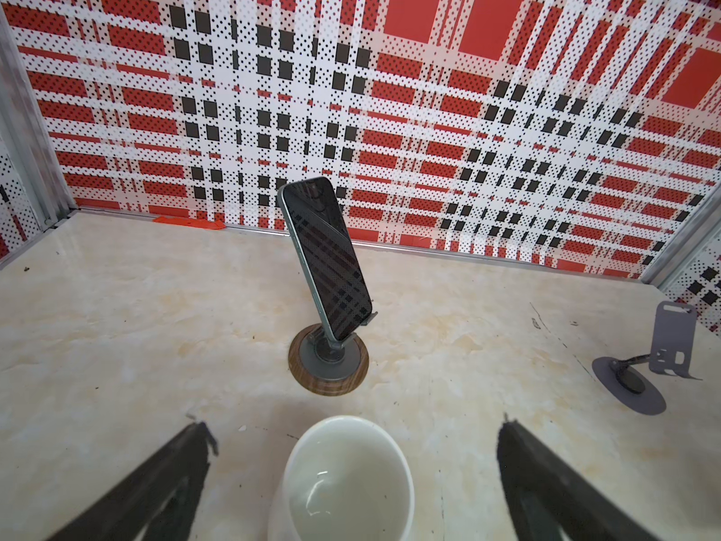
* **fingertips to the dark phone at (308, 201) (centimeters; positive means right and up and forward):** (-3.9, 1.1, 21.9)
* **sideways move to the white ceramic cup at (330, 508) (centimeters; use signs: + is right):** -1.7
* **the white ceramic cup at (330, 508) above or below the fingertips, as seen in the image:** below
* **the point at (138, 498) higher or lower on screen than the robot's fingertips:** lower
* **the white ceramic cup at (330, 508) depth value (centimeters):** 24.2
